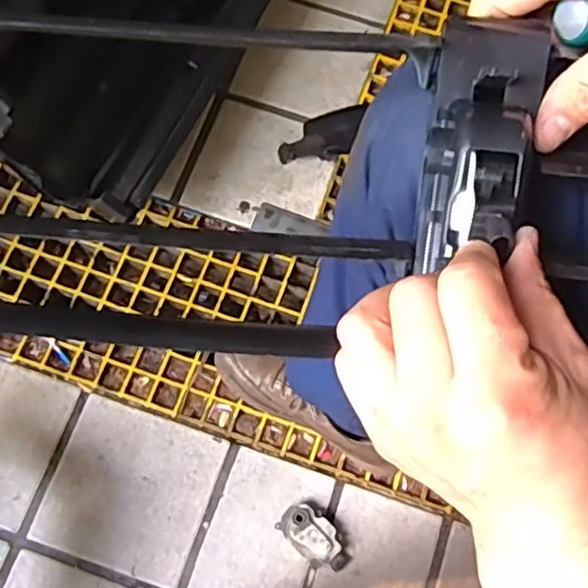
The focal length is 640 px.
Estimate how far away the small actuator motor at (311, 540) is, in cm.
80.5
